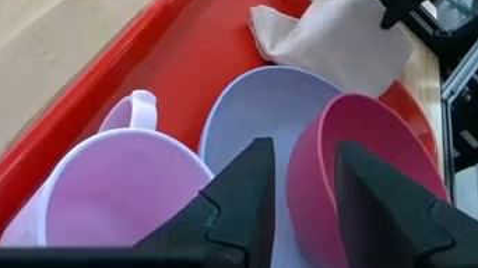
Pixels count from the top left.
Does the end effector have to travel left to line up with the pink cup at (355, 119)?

No

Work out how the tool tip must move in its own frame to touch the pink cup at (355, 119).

Right 60 mm, down 101 mm, forward 247 mm

